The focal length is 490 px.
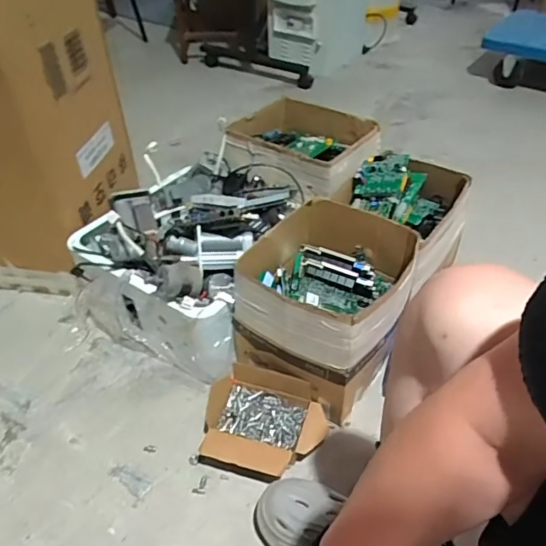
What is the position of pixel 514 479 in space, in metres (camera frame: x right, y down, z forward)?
(0.169, 0.145, 0.327)

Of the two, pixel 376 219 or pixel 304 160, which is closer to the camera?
pixel 376 219

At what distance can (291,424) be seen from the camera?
0.90 metres

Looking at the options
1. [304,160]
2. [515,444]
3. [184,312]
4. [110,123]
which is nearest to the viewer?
[515,444]

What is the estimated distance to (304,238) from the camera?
3.279ft

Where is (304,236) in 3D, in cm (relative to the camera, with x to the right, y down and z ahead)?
(6.6, -7.3, 99.3)

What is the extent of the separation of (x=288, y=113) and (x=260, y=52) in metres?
0.90

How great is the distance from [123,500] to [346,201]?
0.72 metres

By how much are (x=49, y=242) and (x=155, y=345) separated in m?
0.32

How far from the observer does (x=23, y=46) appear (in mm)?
882

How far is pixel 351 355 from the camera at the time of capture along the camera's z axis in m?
0.78

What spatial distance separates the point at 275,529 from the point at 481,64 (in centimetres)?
203.6

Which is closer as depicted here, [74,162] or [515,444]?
[515,444]

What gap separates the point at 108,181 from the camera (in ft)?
3.87

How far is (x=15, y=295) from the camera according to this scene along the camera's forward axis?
1179 mm

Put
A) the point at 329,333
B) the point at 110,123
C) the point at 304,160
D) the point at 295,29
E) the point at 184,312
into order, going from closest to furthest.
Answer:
1. the point at 329,333
2. the point at 184,312
3. the point at 304,160
4. the point at 110,123
5. the point at 295,29

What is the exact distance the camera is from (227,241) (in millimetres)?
928

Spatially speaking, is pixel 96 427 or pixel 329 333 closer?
pixel 329 333

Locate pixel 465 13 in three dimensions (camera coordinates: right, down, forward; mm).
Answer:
(977, -1315, 2463)

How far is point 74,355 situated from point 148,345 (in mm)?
167

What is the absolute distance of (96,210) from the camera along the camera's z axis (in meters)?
1.13

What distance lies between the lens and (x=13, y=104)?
0.89 meters

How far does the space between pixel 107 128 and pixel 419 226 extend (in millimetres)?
745
